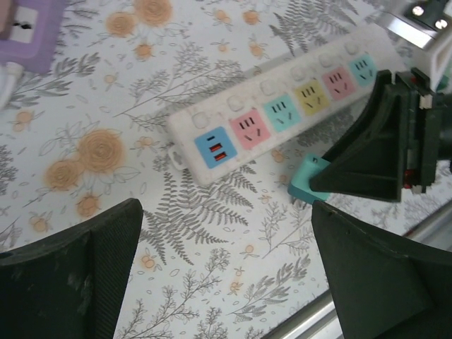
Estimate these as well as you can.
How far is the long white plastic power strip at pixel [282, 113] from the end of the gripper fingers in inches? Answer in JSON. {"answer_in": 7}
